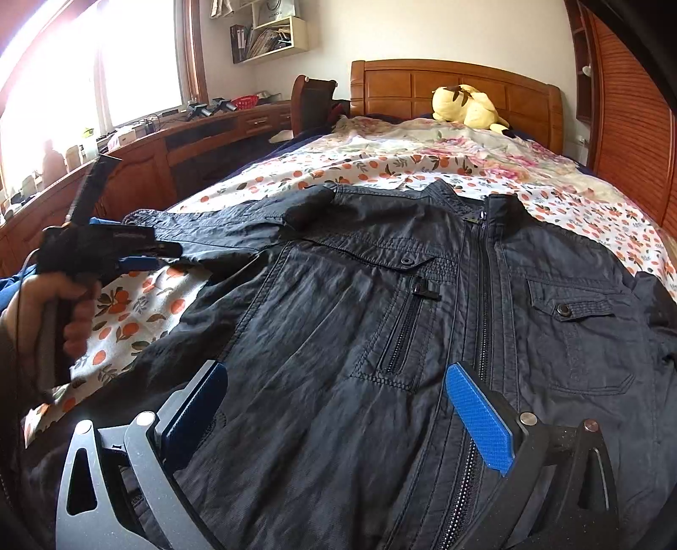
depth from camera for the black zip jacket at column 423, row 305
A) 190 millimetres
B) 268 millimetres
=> A)
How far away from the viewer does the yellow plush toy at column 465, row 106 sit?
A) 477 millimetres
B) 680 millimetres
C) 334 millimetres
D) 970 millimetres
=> D)
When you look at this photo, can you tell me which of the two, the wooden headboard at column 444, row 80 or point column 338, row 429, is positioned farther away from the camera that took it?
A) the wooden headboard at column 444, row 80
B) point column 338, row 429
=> A)
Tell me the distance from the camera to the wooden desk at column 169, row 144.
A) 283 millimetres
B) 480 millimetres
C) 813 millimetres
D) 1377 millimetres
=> C)
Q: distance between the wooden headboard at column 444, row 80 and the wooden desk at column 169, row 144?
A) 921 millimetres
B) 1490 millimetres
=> B)
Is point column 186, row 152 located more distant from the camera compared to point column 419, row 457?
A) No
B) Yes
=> B)
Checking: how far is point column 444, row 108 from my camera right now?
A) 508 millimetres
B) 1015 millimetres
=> B)
